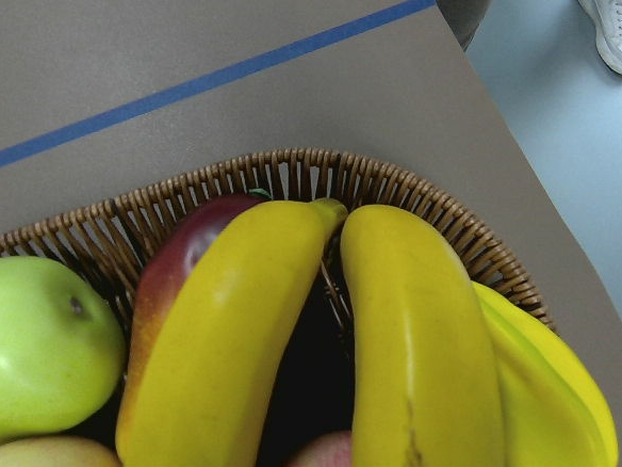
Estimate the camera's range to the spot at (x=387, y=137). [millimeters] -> 280 mm.
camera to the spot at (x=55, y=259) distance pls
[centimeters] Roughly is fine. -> 23 cm.
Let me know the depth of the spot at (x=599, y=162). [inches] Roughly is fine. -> 46 in.
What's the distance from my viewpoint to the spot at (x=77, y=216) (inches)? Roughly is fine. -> 9 in.
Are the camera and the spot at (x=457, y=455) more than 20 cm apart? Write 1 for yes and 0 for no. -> 0
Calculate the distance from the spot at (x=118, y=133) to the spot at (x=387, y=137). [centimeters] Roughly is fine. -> 15 cm.
